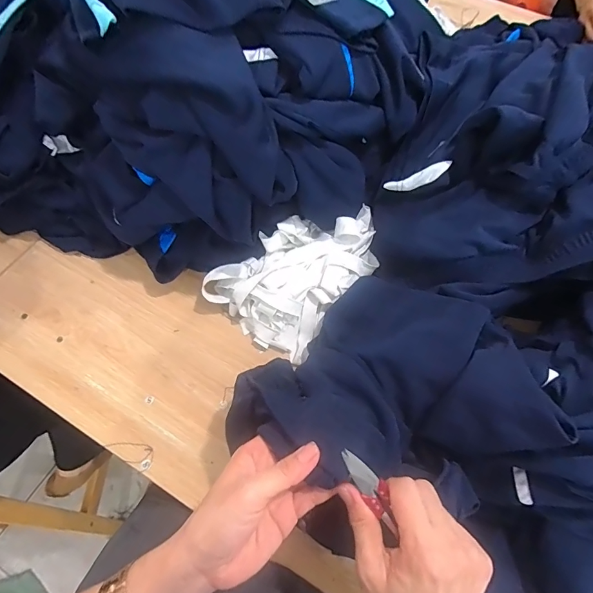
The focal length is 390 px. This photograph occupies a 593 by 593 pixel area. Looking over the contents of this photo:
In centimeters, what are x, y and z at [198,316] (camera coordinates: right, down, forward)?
(-13.7, 2.8, 54.8)

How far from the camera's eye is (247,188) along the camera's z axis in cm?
43.3

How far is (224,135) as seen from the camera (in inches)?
15.94

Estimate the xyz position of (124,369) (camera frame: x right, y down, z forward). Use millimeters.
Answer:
(-225, 95, 510)

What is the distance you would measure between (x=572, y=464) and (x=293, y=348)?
1.028ft

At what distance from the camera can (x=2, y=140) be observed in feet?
1.597

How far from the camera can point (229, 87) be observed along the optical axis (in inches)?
15.24

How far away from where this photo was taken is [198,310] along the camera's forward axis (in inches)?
21.72

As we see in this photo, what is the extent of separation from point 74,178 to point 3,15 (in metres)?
0.182

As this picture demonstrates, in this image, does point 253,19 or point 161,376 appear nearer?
point 253,19

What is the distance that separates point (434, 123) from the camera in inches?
22.29

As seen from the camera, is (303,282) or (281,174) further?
(303,282)

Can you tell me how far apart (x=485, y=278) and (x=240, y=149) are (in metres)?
0.318

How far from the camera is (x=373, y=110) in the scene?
0.509 metres

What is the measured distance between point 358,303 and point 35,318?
1.446 feet

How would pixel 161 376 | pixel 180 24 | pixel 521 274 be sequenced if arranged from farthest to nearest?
pixel 161 376 → pixel 521 274 → pixel 180 24

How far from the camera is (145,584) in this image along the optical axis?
252mm

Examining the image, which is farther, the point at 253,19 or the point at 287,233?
the point at 287,233

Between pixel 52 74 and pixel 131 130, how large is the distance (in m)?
0.126

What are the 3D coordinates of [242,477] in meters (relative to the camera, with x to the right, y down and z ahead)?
(-0.039, 0.129, 0.278)

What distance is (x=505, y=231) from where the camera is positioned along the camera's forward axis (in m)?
0.463

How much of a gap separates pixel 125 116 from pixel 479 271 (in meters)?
0.439

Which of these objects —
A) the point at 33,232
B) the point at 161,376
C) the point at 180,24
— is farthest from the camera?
the point at 33,232
